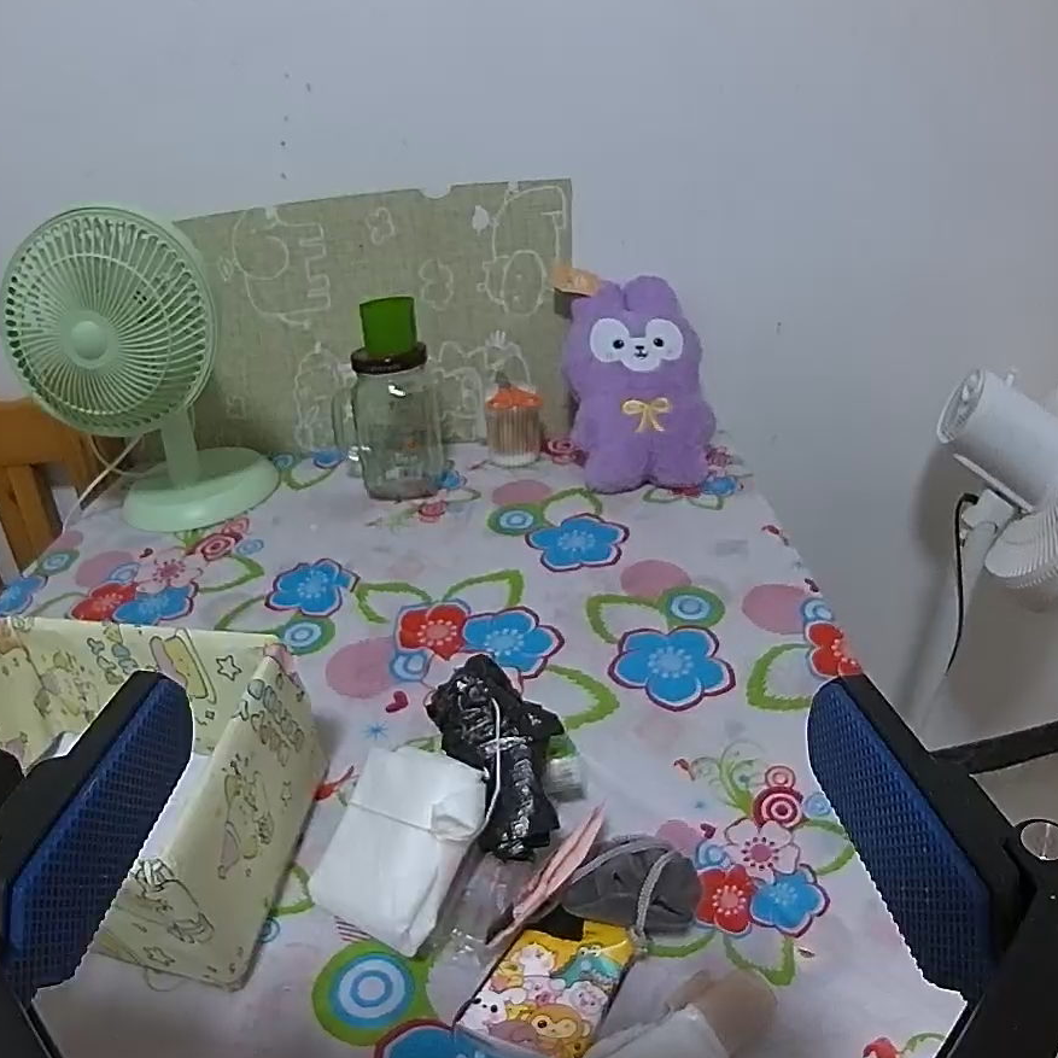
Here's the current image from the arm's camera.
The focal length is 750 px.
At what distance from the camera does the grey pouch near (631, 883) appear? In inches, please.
10.4in, roughly.
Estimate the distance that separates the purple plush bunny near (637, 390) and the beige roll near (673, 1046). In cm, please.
Estimated: 55.8cm.
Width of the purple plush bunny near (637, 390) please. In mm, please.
Looks like 133mm.
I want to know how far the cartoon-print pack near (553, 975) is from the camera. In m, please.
Depth: 0.248m.
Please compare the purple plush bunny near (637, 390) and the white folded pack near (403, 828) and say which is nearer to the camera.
The white folded pack is the nearer one.
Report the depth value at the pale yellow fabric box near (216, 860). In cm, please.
The camera is 25.6cm from the pale yellow fabric box near (216, 860).
